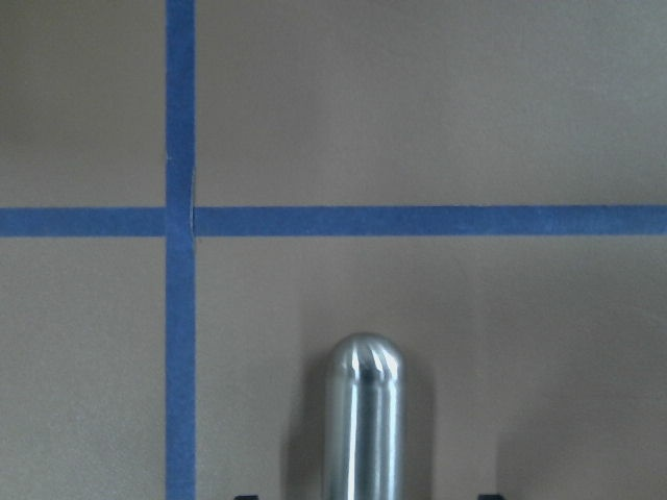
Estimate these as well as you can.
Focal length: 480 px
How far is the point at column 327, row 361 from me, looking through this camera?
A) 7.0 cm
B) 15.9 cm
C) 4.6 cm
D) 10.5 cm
B
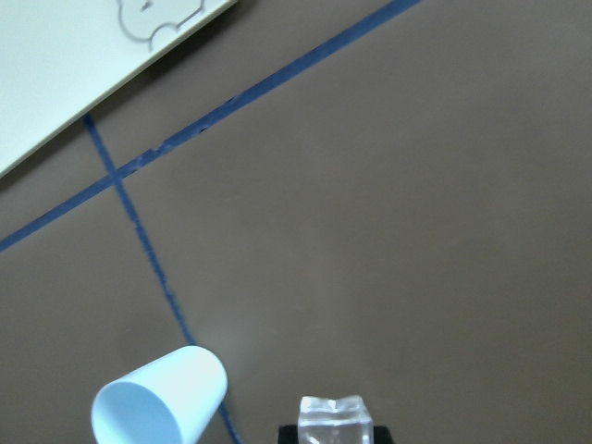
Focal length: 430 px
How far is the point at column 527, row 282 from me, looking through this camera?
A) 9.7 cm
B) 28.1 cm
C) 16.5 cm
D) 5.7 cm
B
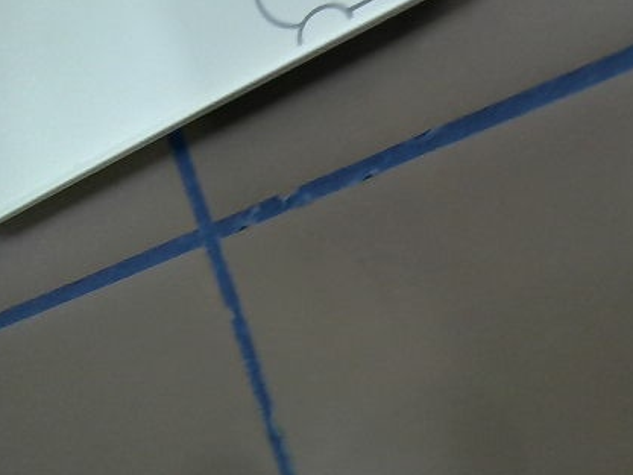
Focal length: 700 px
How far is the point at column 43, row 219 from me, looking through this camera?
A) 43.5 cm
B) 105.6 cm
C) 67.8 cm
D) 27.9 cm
A
